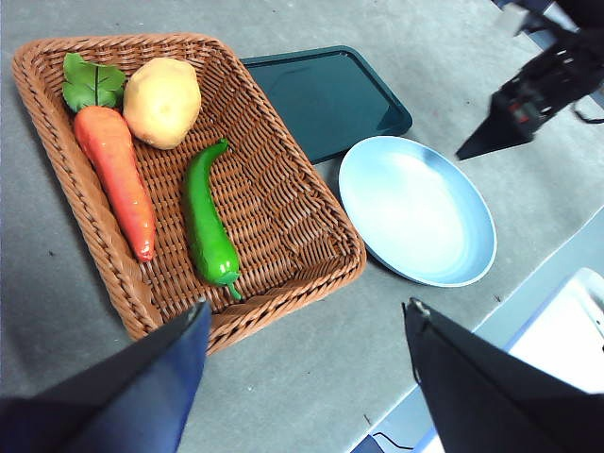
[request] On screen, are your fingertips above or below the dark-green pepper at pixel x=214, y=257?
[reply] below
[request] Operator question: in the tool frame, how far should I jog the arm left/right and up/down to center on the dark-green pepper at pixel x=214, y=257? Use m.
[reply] left 0.071 m, down 0.062 m
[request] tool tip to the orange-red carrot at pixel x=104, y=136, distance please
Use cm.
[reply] approx. 28.3 cm
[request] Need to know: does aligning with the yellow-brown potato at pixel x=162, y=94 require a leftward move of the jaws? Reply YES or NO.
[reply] YES
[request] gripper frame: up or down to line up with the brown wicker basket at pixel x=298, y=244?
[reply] down
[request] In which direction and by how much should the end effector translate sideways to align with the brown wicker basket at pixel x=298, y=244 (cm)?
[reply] left 1.0 cm
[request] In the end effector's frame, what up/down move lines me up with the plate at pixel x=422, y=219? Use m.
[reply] down 0.093 m
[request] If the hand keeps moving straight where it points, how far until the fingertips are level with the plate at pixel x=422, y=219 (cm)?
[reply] approx. 36.0 cm
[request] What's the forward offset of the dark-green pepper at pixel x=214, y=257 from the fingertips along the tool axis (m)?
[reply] approx. 0.186 m
